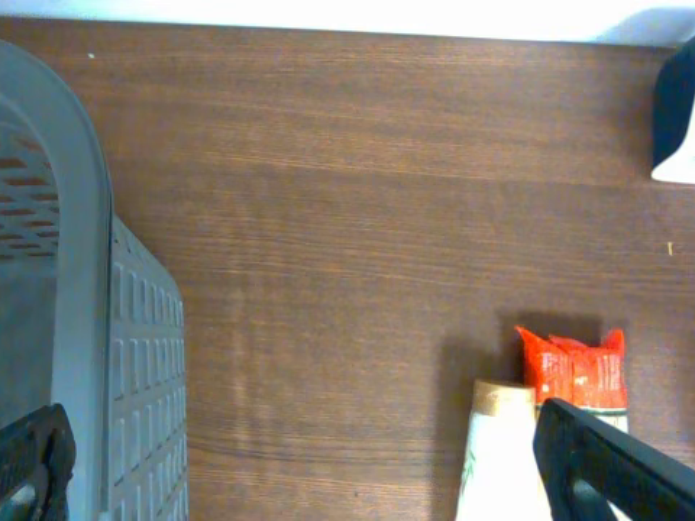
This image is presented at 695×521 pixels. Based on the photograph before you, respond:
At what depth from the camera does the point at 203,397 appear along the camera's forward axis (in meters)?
0.41

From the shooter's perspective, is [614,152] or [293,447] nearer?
[293,447]

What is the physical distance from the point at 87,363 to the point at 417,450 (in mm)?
332

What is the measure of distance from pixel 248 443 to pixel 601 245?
1.222ft

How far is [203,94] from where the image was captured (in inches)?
18.11

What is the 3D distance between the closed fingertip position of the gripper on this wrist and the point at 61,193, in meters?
0.13

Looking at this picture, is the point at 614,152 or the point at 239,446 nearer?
the point at 239,446

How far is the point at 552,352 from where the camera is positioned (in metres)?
0.40

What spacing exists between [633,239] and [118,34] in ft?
1.80

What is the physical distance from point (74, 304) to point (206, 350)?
0.901 feet

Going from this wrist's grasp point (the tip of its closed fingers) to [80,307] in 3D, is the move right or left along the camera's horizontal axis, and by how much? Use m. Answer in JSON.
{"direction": "left", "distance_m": 0.082}

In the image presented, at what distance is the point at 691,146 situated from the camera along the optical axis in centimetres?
42.1

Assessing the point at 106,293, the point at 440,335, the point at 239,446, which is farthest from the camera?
the point at 440,335

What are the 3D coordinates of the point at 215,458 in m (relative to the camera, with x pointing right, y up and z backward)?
(-0.116, -0.174, -0.403)

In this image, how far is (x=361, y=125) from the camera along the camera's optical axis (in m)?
0.47

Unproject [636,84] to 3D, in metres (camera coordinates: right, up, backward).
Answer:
(0.286, 0.175, -0.490)

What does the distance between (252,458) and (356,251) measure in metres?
0.21

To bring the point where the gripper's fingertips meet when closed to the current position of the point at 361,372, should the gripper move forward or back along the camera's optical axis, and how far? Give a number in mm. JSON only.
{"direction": "forward", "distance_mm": 329}

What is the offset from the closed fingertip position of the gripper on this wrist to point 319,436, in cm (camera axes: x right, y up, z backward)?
(-1.6, -12.1, -31.8)

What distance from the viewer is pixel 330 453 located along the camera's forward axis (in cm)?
41.1

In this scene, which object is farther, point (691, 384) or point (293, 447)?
point (691, 384)

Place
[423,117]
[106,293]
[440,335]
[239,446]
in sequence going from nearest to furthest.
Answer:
[106,293] → [239,446] → [440,335] → [423,117]

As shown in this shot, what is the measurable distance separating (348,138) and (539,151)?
0.19 m

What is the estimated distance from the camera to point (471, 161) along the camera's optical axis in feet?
1.53

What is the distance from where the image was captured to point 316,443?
0.41m

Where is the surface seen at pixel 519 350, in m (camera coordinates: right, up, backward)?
(0.154, -0.082, -0.437)

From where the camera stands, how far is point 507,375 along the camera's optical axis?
0.43m
